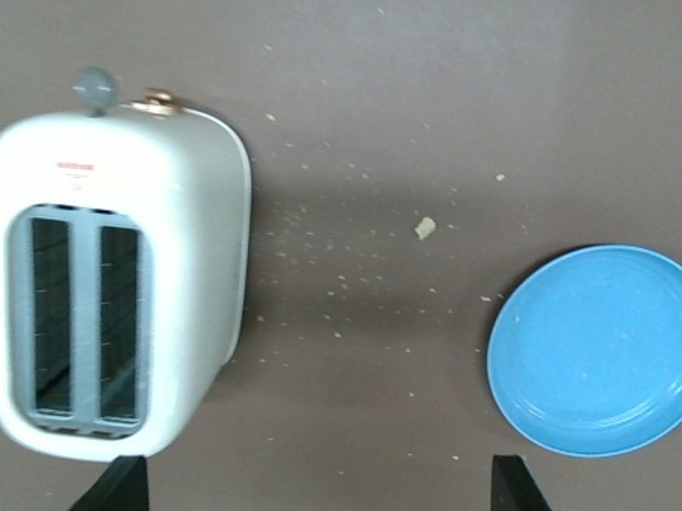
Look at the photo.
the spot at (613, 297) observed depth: 500 millimetres
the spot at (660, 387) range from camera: 518 millimetres
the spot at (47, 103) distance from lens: 482 millimetres
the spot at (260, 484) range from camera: 570 millimetres
